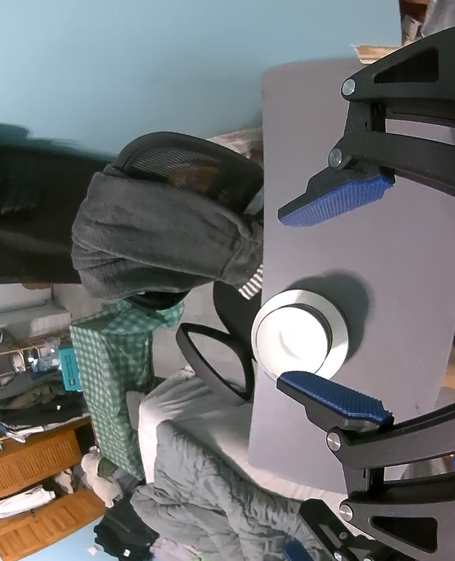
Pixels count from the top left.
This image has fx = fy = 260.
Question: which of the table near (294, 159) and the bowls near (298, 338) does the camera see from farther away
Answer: The table.

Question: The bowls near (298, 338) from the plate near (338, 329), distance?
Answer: 0.08 metres.

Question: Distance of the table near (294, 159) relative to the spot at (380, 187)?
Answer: 0.42 metres.

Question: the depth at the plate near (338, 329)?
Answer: 0.38 metres.

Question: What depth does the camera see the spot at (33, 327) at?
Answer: 1.77 metres.

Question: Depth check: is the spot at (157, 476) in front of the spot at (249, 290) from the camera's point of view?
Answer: No.

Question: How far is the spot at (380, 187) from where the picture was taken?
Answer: 0.07 metres.

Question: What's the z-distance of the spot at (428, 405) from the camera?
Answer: 0.33 metres.

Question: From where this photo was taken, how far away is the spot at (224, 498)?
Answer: 0.71 metres.

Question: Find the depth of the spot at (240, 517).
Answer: 0.66 metres.

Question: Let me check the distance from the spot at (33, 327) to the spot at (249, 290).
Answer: 2.04 metres.

